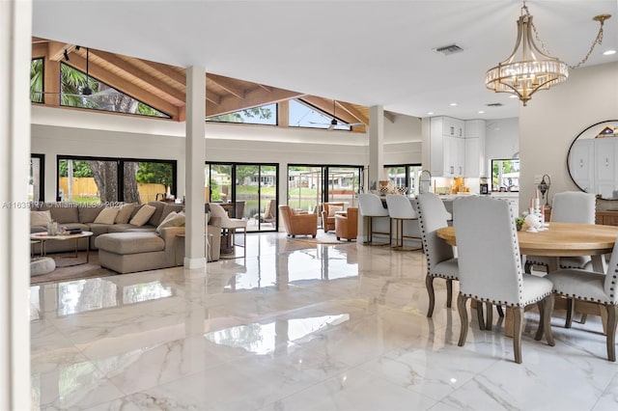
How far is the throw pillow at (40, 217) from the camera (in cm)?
769.3
